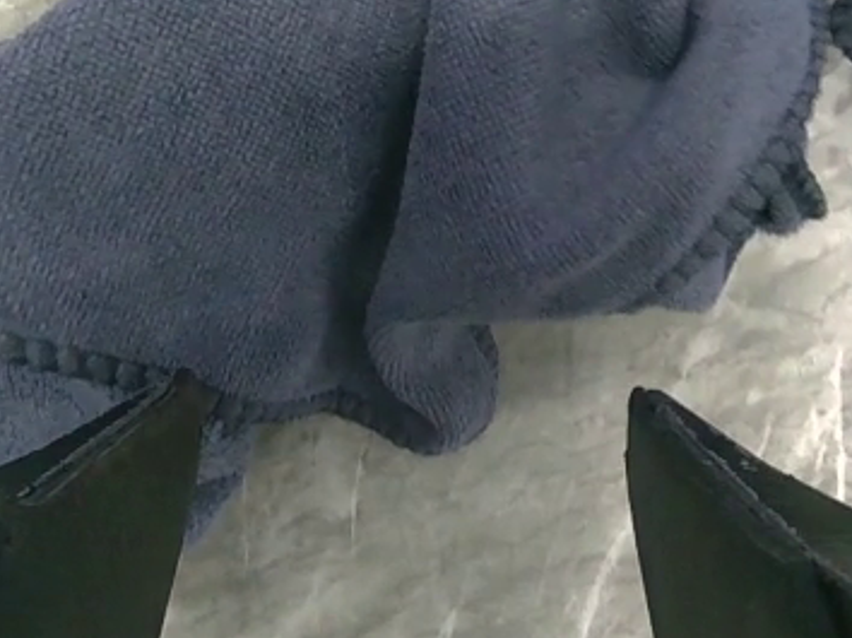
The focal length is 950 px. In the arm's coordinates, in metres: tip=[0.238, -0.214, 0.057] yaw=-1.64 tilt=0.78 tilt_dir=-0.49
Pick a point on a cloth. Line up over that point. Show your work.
Cloth: at (439, 39)
Where the gripper would land: (374, 373)
Gap right in the picture ≈ 0.001 m
Gap up in the picture ≈ 0.055 m
Picture right, in the arm's axes = (cos(yaw), sin(yaw)) = (cos(-1.64), sin(-1.64)) = (-0.069, -0.998)
Picture up, in the arm's axes = (-sin(yaw), cos(yaw)) = (0.998, -0.069)
Move = gap right * picture right + gap up * picture up = 0.001 * (-0.069, -0.998) + 0.055 * (0.998, -0.069) = (0.055, -0.005) m
Goal = tip + move = (0.238, -0.214) + (0.055, -0.005) = (0.293, -0.219) m
Distance to move = sqrt(0.055^2 + (-0.005)^2) = 0.055 m
Lined up already (within 0.02 m)? 0.055 >= 0.02, so no
